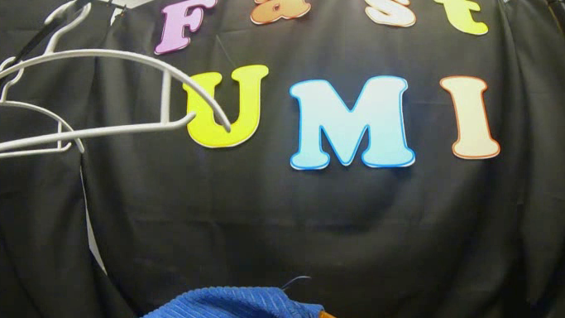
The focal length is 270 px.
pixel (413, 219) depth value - 639 mm
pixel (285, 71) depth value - 777 mm
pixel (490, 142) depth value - 601 mm
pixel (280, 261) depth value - 711 mm
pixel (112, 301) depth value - 830 mm
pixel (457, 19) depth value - 654 mm
